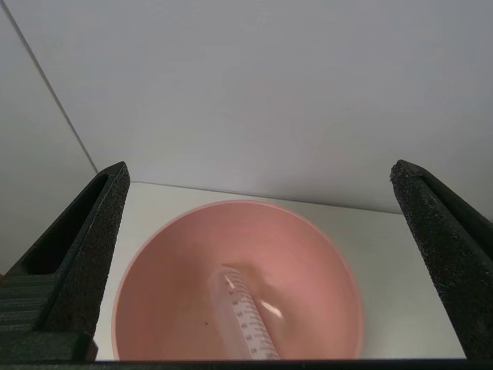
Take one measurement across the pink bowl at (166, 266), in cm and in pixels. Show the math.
Physical size ≈ 14.6 cm
Edge pixels: (121, 280), (353, 279)
Size in the image = √((353 - 121)² + (280 - 279)²) = 232 px
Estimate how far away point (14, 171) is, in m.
0.393
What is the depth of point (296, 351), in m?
0.236
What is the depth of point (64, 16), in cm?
23.0
